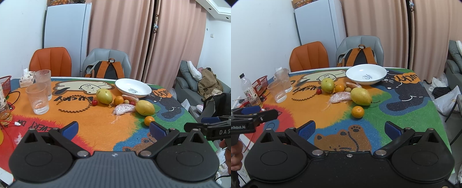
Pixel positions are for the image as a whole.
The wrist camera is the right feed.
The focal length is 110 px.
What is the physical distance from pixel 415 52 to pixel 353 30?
3.373ft

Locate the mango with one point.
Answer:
[361, 96]

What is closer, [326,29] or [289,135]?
[289,135]

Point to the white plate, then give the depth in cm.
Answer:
[366, 75], 55.3 cm

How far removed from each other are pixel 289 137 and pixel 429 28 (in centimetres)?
192.1

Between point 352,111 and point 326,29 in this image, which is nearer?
point 352,111

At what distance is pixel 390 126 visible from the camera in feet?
0.37

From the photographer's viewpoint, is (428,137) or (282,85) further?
(282,85)

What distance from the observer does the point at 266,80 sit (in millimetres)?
643

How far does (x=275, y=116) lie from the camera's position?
15.8cm

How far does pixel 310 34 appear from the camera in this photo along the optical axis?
1.11 m

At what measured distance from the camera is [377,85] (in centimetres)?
47.2

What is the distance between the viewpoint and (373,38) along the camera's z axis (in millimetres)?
890

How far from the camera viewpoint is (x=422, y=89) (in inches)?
16.24

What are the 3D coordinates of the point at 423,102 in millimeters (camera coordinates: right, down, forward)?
(291, 25, 350)

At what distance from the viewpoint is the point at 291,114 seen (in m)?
0.39

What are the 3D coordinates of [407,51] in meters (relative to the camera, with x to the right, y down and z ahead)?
(0.894, -0.672, 1.391)

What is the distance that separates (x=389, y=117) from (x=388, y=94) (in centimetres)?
12.5

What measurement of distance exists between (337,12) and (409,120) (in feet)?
4.43
